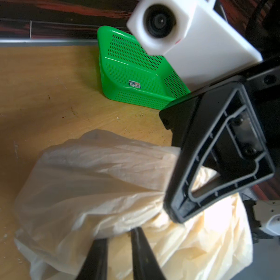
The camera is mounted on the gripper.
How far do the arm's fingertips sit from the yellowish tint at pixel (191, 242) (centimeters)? That's about 4.8 centimeters.
